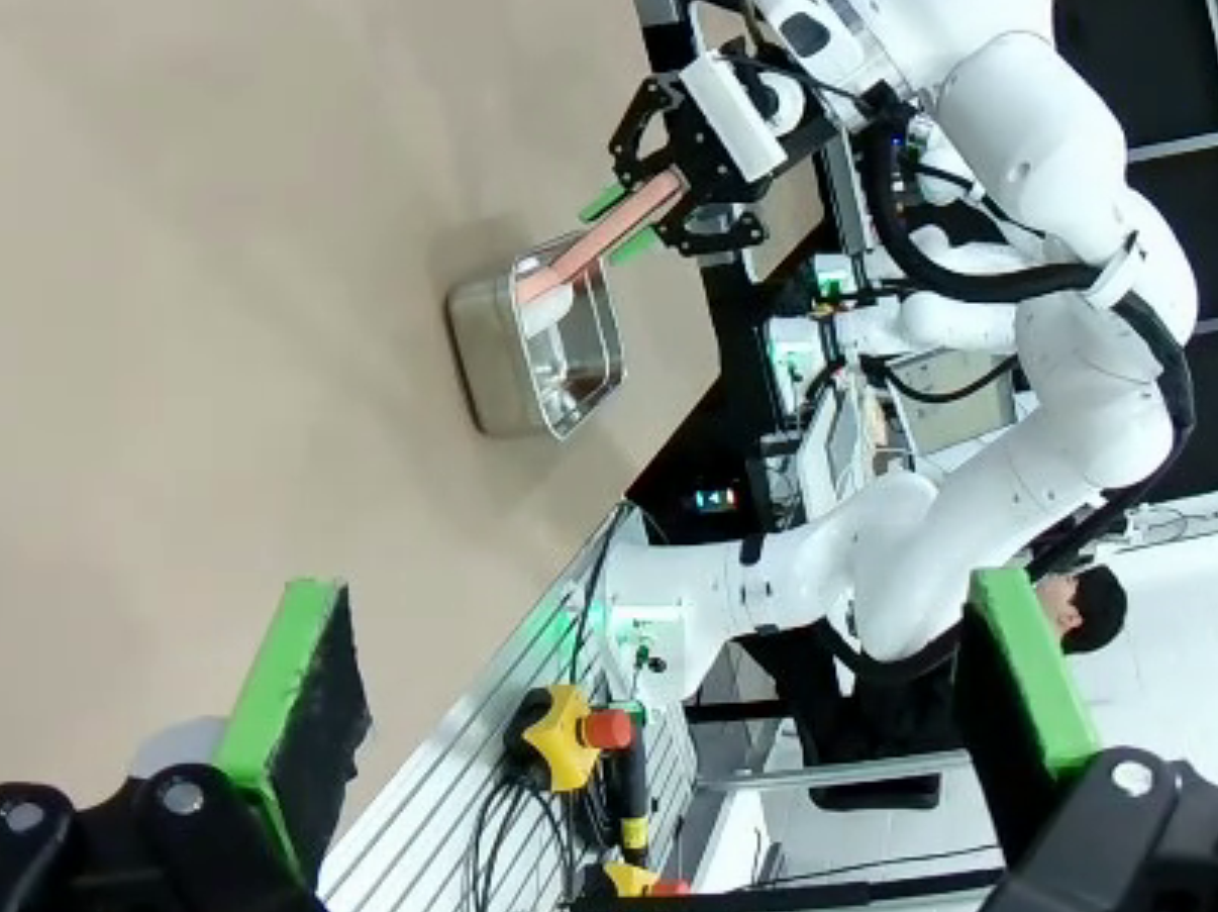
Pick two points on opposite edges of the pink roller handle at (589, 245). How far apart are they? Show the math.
Real span ~ 13.7 cm
Edge pixels: (516, 301), (680, 177)
Span in the image = sqrt((680 - 516)**2 + (301 - 177)**2) = 206 px
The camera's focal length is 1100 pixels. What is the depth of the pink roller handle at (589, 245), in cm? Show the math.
Depth = focal length * real span / span in the image = 1100 * 13.7 / 206 = 73.2 cm
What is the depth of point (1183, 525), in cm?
463.6
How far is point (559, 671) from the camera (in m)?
1.096
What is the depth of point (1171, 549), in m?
4.584
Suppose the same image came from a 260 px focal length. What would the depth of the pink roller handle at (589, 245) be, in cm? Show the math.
Depth = focal length * real span / span in the image = 260 * 13.7 / 206 = 17.3 cm
